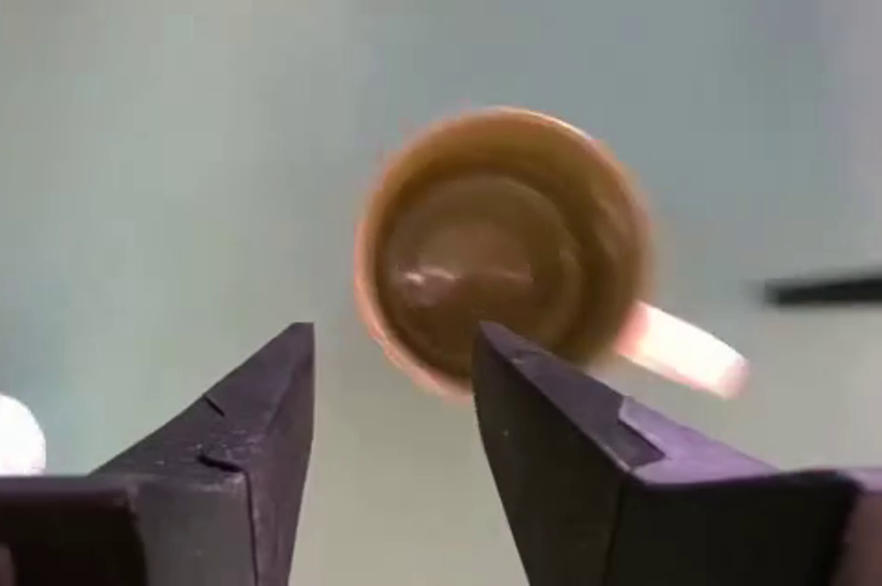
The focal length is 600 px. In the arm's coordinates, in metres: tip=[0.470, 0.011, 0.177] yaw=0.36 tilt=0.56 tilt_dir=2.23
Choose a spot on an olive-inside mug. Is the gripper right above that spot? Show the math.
Olive-inside mug: at (503, 240)
Going straight down, the gripper lands at: (436, 361)
Offset right in the picture: about 0.024 m
Offset up in the picture: about 0.044 m
Picture right, in the arm's axes = (cos(yaw), sin(yaw)) = (cos(0.36), sin(0.36)) = (0.936, 0.352)
Picture up, in the arm's axes = (-sin(yaw), cos(yaw)) = (-0.352, 0.936)
Move = offset right * picture right + offset up * picture up = 0.024 * (0.936, 0.352) + 0.044 * (-0.352, 0.936) = (0.007, 0.050) m
Target = tip + move = (0.470, 0.011) + (0.007, 0.050) = (0.477, 0.061) m
Distance to move = sqrt(0.007^2 + 0.050^2) = 0.050 m
Lined up (within 0.02 m)? 0.050 >= 0.02, so no
